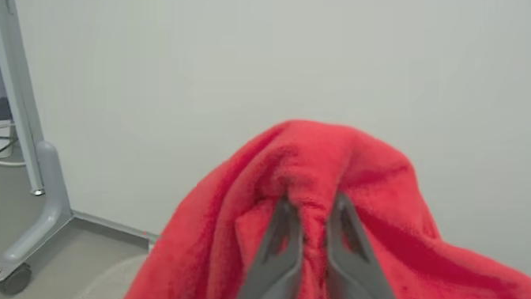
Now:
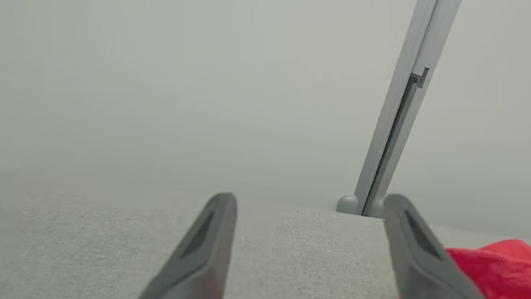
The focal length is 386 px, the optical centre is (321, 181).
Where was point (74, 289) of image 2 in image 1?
out of view
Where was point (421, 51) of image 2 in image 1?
out of view
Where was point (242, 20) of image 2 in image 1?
[463, 116]
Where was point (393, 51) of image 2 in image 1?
out of view
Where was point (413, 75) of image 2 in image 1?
out of view
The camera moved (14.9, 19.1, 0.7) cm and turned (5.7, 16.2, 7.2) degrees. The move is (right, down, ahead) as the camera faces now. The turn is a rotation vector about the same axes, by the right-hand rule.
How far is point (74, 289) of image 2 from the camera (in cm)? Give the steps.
Same point in image 1: out of view, so can't triangulate
Depth ≈ 25.4 cm
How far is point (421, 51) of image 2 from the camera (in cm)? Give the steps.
Same point in image 1: out of view, so can't triangulate
Depth ≈ 62.9 cm
